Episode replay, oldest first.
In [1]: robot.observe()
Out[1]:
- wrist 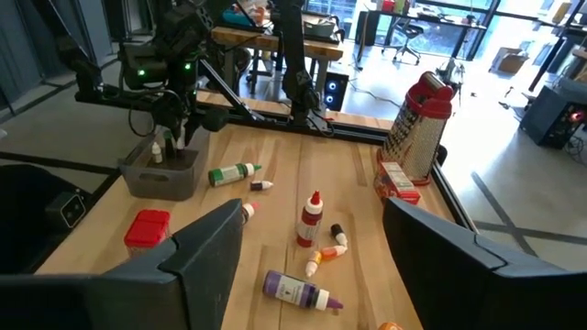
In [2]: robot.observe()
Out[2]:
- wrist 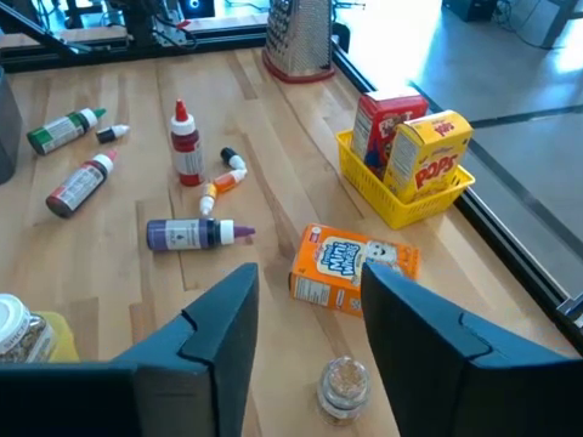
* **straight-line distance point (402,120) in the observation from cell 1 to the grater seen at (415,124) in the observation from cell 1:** 0.2ft
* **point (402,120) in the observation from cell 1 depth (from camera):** 2.4ft
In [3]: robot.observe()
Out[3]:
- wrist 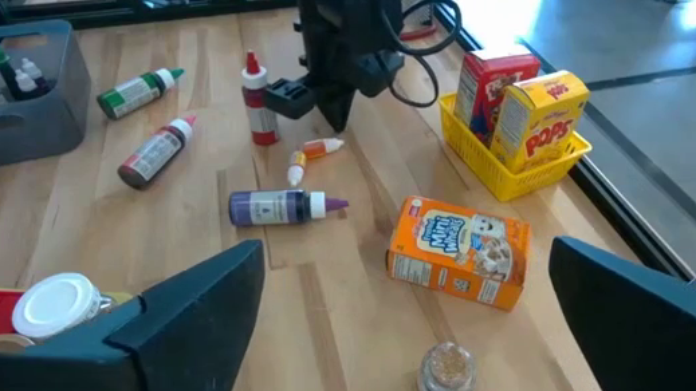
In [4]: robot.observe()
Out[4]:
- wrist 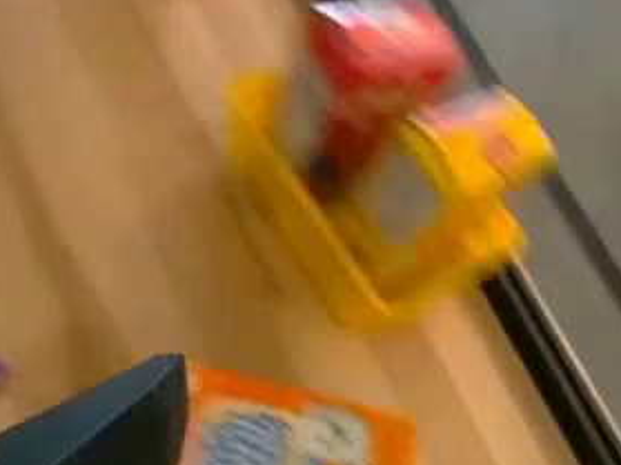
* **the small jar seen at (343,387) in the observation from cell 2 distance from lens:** 1.0ft
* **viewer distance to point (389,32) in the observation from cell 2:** 10.0ft
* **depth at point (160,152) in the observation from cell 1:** 2.2ft
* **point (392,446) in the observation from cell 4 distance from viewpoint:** 1.1ft
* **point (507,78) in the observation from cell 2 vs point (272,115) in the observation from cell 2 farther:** point (507,78) in the observation from cell 2
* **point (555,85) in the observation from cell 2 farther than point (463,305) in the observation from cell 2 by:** 7.0ft
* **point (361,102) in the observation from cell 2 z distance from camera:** 1.6ft
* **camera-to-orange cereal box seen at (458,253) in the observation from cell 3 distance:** 1.3ft
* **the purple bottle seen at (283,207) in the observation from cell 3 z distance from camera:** 1.5ft
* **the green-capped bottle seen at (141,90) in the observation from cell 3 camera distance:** 1.9ft
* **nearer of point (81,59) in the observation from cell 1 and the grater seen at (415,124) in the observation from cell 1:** the grater seen at (415,124) in the observation from cell 1
